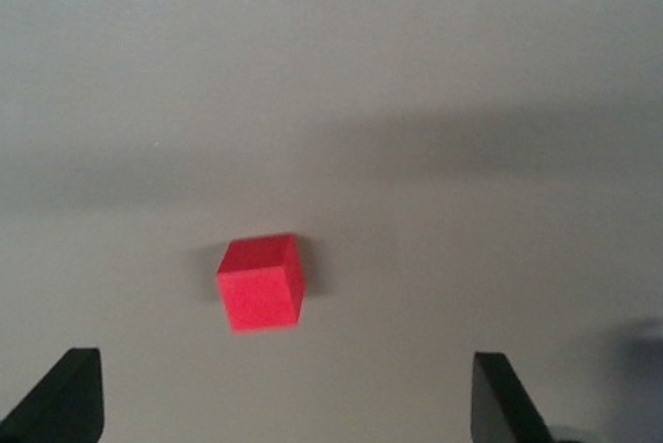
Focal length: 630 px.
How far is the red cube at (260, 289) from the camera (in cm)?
31.1
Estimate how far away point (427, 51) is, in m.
0.29
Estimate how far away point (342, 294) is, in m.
0.34
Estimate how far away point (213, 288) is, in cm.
34.1
